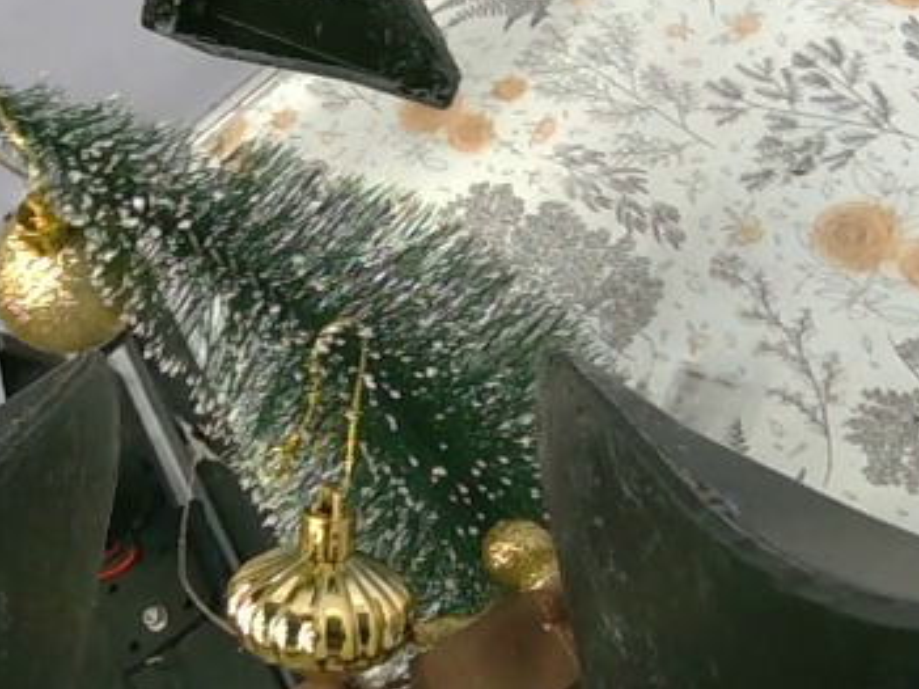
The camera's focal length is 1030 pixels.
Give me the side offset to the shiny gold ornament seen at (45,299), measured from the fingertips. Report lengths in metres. Left by 0.065 metres.
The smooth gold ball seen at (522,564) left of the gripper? No.
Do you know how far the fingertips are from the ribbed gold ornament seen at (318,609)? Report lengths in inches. Around 3.0 inches.
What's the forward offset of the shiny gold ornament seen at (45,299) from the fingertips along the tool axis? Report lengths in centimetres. Around 6.4 centimetres.
